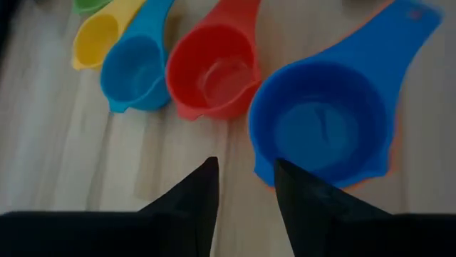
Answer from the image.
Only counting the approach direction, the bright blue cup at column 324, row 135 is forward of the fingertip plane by 0.065 metres.
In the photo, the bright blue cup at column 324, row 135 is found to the right of the gripper.
